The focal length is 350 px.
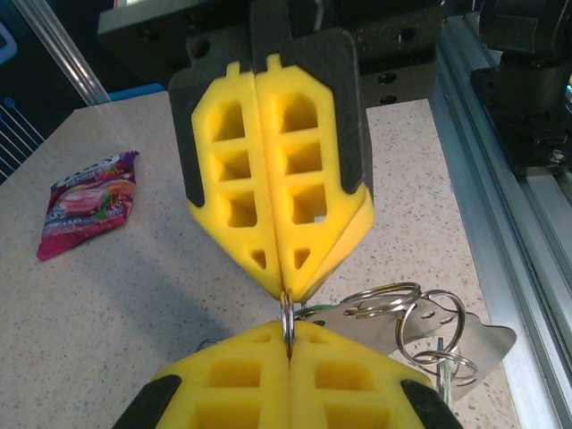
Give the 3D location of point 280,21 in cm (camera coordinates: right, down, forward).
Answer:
(-0.1, -4.7, 8.5)

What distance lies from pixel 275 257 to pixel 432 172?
1.010ft

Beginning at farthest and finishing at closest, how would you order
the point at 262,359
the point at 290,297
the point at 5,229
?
1. the point at 5,229
2. the point at 290,297
3. the point at 262,359

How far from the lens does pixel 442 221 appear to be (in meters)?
0.31

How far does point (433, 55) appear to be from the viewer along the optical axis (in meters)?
0.12

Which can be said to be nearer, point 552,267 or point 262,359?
point 262,359

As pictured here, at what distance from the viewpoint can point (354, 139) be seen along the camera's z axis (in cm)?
8.3

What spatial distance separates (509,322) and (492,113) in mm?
242

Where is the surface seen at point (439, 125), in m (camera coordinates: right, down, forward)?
(0.183, -0.106, 0.414)

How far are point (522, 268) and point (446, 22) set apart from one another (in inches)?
19.33

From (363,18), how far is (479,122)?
1.148ft

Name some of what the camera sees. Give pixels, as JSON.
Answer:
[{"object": "keyring", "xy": [286, 315]}]

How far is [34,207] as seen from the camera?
0.52 meters

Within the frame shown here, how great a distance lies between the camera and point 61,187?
47.4cm

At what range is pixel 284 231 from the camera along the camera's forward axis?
3.59 inches

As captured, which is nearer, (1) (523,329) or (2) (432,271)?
(1) (523,329)

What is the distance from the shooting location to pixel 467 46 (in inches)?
20.24

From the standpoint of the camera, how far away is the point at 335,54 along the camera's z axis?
0.08 meters
